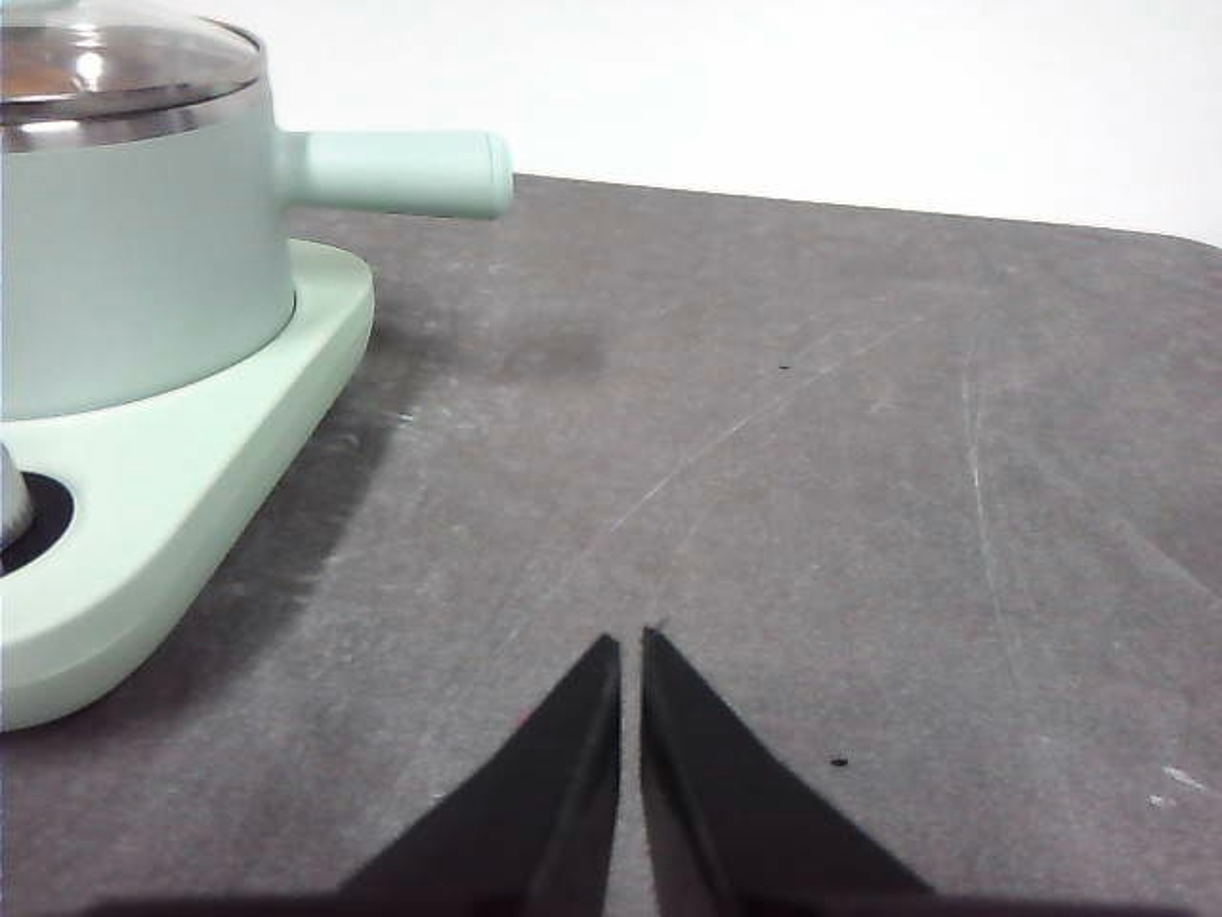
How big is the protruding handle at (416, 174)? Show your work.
True span: about 8.0 cm
Endpoints: (281, 174), (512, 174)
Span in pixels = 512 - 281 = 231 px
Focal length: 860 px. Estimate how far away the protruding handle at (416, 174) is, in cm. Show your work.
Distance = focal length * true span / span in pixels = 860 * 8.0 / 231 = 29.8 cm
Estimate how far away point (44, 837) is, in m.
0.21
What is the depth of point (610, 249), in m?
0.57
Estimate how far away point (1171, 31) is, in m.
0.60
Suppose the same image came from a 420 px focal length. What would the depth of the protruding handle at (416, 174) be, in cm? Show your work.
Distance = focal length * true span / span in pixels = 420 * 8.0 / 231 = 14.5 cm
